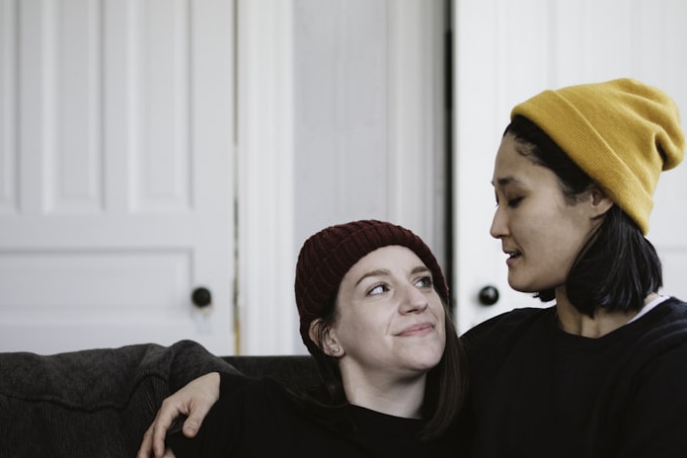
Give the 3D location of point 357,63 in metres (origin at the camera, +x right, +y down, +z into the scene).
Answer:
(0.05, -0.58, 2.97)

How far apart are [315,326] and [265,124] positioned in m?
1.19

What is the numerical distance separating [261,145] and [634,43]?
119 cm

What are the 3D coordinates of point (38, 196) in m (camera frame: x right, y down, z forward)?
(-0.95, -0.10, 2.60)

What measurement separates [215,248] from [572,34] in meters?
1.28

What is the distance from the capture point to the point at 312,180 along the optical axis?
3.02m

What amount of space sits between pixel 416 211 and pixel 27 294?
4.30 feet

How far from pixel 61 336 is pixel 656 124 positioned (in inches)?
75.2

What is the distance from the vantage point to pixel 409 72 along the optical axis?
116 inches

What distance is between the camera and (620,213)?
127 cm

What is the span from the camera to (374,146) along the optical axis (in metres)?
2.98

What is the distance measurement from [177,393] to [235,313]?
112cm

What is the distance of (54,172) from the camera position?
2.62 metres

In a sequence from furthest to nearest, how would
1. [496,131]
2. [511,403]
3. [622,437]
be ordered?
[496,131], [511,403], [622,437]

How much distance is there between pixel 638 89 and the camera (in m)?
1.32

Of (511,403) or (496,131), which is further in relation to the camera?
(496,131)

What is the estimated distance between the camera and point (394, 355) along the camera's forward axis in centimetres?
145

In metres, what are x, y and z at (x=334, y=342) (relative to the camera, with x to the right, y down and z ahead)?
(-0.02, 0.21, 1.57)

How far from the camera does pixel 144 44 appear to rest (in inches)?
104

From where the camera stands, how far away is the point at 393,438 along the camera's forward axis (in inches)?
56.9

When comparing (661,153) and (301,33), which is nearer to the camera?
(661,153)

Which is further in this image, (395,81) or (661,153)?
(395,81)

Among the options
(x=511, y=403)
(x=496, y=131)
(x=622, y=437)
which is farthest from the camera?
(x=496, y=131)
